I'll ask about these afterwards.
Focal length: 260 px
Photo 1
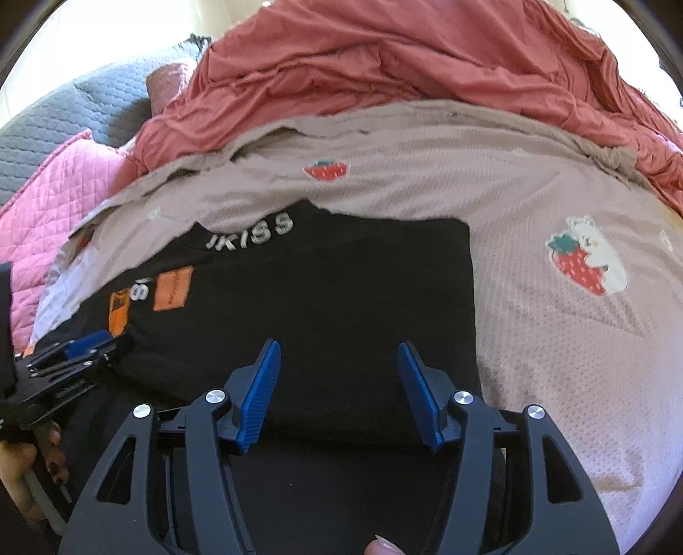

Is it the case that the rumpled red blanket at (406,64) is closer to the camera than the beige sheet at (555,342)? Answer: Nope.
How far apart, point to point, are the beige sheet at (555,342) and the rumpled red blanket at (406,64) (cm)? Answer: Estimated: 47.6 cm.
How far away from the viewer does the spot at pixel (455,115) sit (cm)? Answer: Approximately 31.9 cm.
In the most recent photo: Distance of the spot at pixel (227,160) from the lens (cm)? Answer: Depth: 41.1 cm.
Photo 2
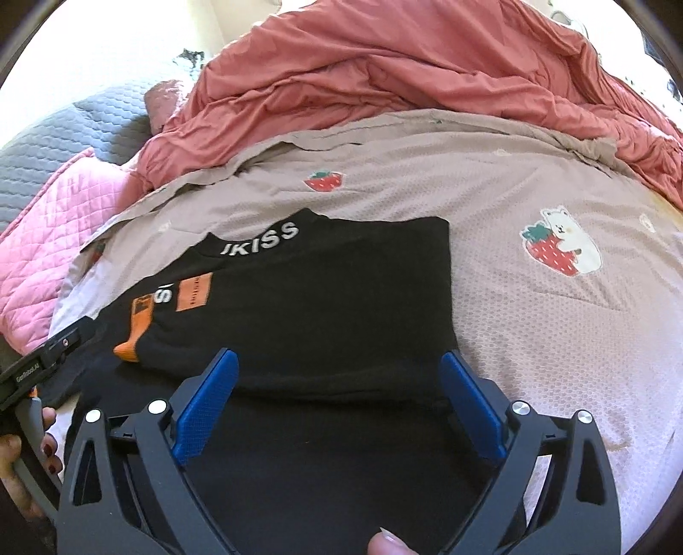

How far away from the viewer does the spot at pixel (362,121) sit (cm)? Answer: Depth: 41.0 cm.
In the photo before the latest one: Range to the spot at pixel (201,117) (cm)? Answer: Roughly 40.2 cm from the viewpoint.
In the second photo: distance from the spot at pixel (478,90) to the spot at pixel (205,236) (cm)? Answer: Around 50.6 cm.
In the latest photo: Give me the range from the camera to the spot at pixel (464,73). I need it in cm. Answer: Roughly 34.1 cm.
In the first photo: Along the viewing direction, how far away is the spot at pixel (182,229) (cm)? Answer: About 29.5 cm.
